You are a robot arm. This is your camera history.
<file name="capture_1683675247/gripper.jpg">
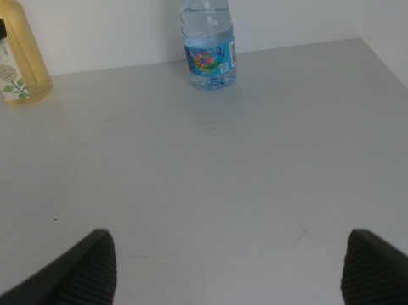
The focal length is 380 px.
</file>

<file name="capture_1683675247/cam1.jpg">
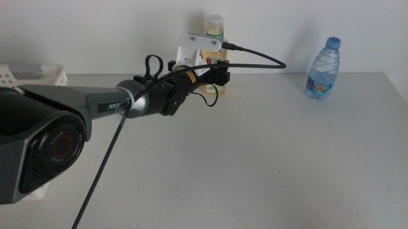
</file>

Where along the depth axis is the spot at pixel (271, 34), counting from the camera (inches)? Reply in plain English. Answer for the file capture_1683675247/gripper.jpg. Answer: Close to 23.4 in.
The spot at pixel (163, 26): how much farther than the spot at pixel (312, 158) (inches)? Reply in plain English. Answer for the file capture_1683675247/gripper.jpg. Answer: The spot at pixel (163, 26) sits 8.5 in further back.
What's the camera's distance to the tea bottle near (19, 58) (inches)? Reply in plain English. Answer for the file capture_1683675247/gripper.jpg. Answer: Roughly 20.9 in.
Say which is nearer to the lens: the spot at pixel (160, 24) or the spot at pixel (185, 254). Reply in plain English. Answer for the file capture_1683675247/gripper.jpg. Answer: The spot at pixel (185, 254) is closer.
